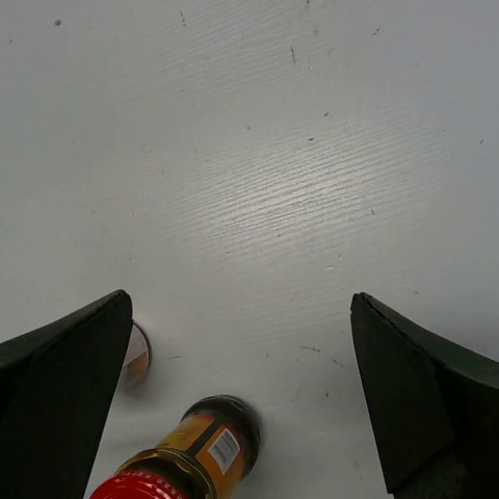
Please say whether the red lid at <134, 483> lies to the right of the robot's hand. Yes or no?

no

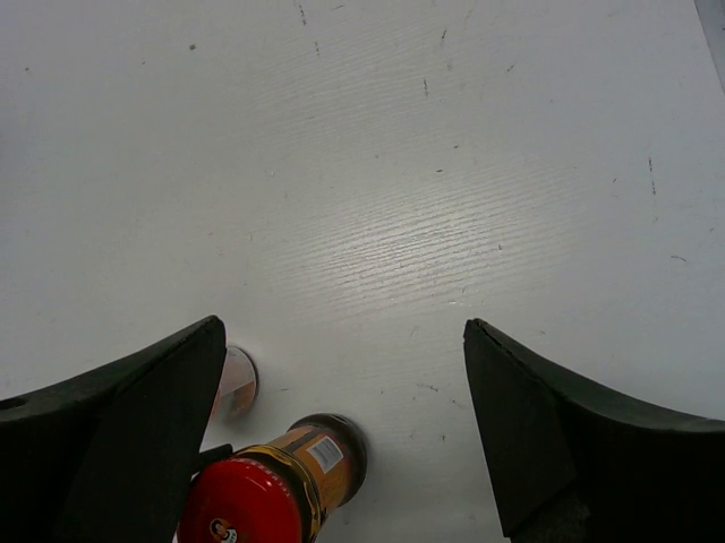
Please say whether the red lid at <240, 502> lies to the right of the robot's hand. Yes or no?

no

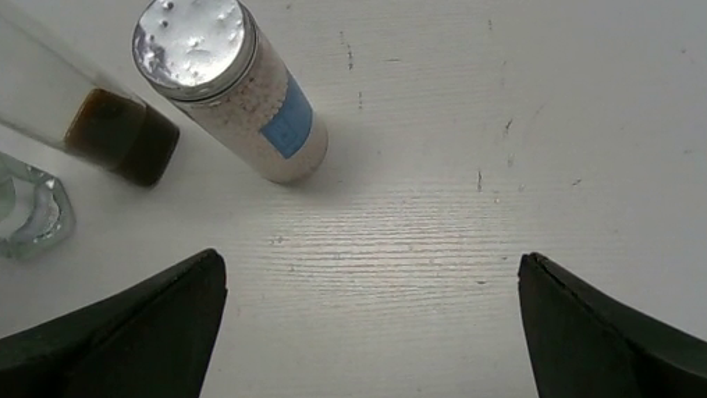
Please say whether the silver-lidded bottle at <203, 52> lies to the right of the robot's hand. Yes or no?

no

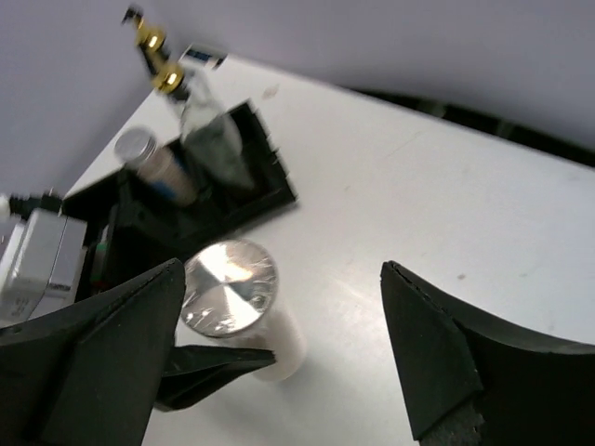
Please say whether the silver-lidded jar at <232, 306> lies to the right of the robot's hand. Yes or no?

no

